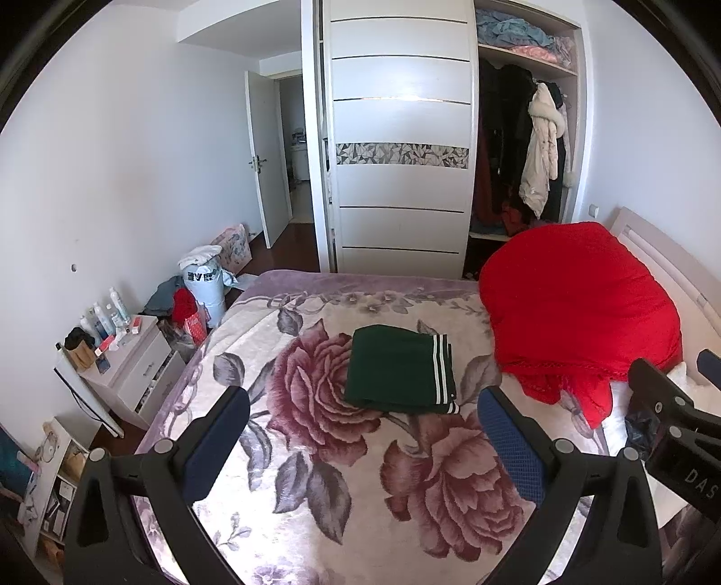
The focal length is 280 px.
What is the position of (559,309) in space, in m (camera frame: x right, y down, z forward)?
(0.597, 0.010, 0.679)

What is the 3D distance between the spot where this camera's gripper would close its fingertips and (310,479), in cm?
53.2

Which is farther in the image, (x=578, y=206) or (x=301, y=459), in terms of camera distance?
(x=578, y=206)

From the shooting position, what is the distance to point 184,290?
1.41 m

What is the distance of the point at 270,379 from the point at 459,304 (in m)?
0.72

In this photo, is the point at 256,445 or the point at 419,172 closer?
the point at 256,445

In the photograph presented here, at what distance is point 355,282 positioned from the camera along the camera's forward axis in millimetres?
1181

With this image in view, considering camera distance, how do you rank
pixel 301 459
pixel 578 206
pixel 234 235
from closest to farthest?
pixel 301 459
pixel 578 206
pixel 234 235

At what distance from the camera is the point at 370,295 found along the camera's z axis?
108.9 centimetres

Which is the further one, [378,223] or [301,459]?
[378,223]

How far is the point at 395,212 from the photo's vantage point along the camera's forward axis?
1.49 m

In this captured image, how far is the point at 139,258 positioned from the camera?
4.093 feet

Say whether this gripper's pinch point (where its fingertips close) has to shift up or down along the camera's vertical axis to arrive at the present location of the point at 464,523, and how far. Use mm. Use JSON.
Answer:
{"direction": "down", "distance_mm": 412}

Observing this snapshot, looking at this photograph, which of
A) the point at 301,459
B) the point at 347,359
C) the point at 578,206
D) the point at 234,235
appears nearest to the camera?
the point at 301,459

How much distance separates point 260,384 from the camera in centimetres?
74.1

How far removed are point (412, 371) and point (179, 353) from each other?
1166 millimetres

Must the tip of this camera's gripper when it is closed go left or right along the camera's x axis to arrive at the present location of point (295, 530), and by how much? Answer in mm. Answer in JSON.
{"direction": "left", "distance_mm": 132}

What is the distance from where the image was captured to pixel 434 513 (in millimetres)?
443

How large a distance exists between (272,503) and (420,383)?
47.2cm

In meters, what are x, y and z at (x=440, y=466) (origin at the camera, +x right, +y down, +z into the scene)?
(0.179, 0.360, 0.534)

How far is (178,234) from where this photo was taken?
1.56m

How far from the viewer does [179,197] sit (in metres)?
1.50

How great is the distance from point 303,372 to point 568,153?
1753 millimetres

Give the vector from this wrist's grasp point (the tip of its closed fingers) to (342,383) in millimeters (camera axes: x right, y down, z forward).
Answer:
(-48, 177, 612)

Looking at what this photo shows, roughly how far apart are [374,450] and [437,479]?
0.16 metres

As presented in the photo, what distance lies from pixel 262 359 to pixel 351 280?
536 millimetres

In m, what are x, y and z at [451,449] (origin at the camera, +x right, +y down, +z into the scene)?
(0.213, 0.336, 0.565)
